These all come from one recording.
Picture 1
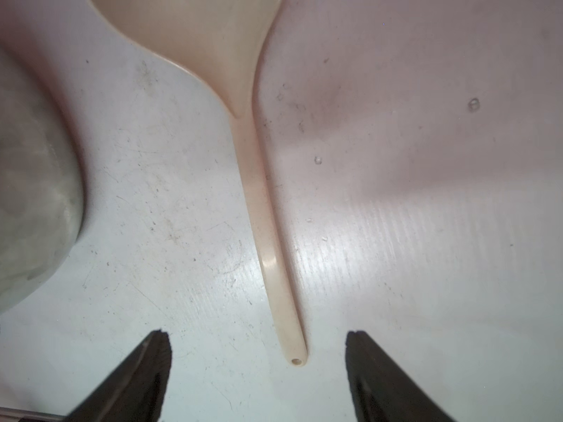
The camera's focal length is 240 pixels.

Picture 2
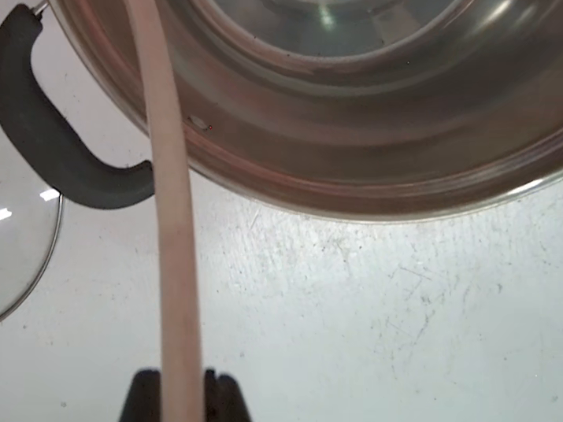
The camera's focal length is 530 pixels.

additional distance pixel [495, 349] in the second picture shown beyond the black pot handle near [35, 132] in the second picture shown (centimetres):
20.6
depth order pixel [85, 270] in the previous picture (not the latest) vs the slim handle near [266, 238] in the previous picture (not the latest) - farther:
pixel [85, 270] in the previous picture (not the latest)
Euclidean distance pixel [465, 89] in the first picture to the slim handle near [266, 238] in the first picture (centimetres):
13.6
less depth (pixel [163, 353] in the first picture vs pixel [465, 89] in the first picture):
pixel [163, 353] in the first picture
